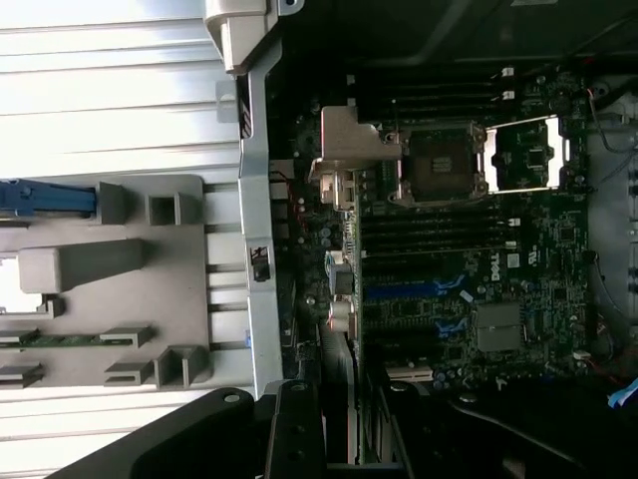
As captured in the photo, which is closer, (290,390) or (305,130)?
(290,390)

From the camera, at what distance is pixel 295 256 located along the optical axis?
370 mm

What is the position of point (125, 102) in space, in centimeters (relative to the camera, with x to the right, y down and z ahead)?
(-18.8, -13.8, 37.9)

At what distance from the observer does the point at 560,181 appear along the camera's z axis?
32.2 centimetres

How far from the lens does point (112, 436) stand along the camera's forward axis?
397 millimetres

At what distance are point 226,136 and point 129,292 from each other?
18.2cm

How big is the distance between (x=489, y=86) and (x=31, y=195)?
382 millimetres

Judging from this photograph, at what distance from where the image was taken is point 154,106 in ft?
1.244

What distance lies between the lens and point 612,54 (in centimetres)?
35.8

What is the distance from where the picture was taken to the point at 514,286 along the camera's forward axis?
1.238ft

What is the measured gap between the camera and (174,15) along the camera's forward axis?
14.64 inches

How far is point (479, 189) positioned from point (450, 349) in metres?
0.156

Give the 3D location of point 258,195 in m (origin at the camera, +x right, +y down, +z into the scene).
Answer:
(-0.033, -0.027, 0.219)

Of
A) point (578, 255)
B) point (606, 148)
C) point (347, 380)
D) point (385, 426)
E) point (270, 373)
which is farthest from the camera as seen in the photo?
point (578, 255)

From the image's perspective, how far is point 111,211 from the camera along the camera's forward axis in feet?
1.167

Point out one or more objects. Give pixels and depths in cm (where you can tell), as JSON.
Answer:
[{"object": "gpu", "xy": [344, 289]}, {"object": "open processor socket", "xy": [444, 161], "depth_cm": 36.5}]

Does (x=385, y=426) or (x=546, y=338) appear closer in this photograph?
(x=385, y=426)

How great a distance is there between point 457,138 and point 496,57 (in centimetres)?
7.8
